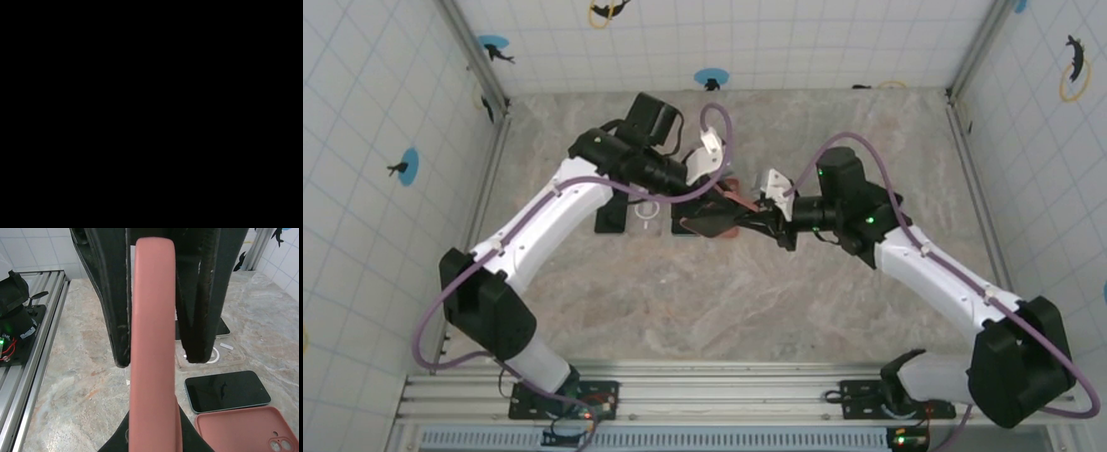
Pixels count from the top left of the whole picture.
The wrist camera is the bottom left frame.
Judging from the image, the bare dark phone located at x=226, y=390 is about 15 cm long.
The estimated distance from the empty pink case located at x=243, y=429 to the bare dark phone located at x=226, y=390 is 7 cm.
